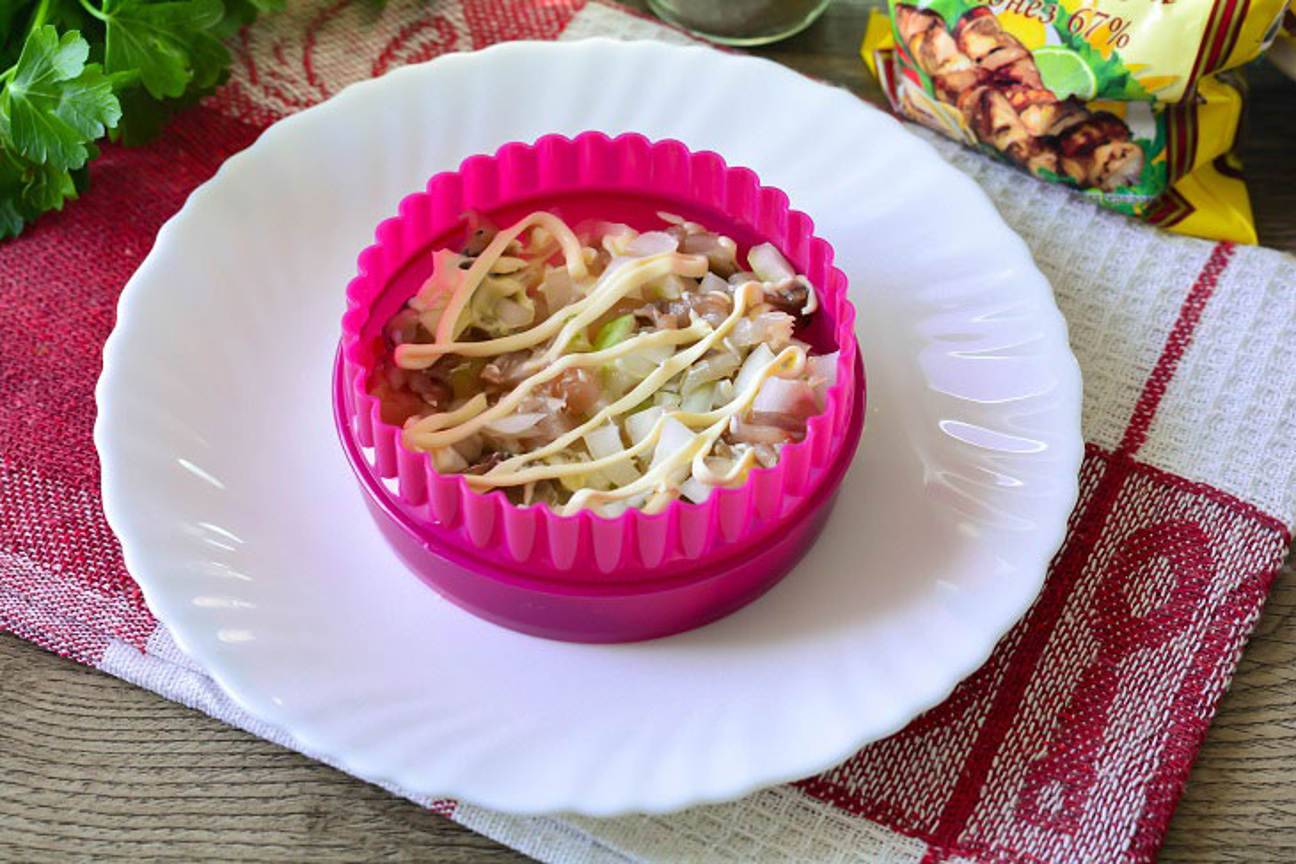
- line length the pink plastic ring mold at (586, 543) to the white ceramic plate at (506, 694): 3.5 centimetres.
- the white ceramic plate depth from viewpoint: 42.9 centimetres.
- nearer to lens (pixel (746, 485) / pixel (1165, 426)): Pixel (746, 485).
